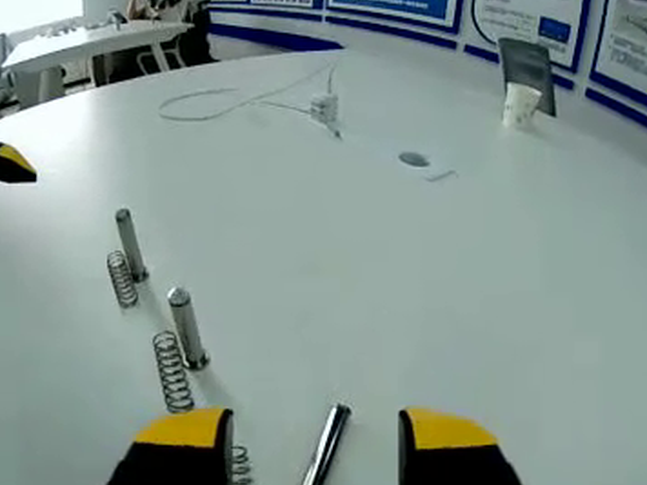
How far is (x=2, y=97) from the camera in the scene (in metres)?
1.981

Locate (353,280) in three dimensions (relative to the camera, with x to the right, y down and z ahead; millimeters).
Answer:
(22, 28, 283)

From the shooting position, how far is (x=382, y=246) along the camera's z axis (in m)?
0.319

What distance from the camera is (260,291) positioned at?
10.51 inches

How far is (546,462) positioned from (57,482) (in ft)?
0.883

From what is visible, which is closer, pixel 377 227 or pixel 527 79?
pixel 377 227

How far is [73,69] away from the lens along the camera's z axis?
3339 millimetres

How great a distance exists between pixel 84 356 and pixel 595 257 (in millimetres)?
460

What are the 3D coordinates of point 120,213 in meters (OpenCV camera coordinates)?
(-0.136, -0.019, 0.233)

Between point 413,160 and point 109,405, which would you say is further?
point 413,160

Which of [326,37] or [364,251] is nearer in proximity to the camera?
[364,251]

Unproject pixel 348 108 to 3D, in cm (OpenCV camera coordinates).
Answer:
(4.2, -22.6, 61.7)

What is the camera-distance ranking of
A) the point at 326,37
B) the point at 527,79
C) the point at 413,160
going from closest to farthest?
the point at 413,160
the point at 527,79
the point at 326,37

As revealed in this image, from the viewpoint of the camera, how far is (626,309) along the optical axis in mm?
269

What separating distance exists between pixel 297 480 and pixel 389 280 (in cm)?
16.5

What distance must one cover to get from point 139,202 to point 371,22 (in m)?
2.514

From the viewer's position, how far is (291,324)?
24.5 cm

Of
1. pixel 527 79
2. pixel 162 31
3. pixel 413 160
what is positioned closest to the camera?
pixel 413 160

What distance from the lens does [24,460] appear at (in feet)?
0.452

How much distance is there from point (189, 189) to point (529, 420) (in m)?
0.356

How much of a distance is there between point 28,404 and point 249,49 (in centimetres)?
396.6

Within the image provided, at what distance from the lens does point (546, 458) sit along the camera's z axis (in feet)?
0.554

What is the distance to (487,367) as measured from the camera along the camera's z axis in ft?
0.734
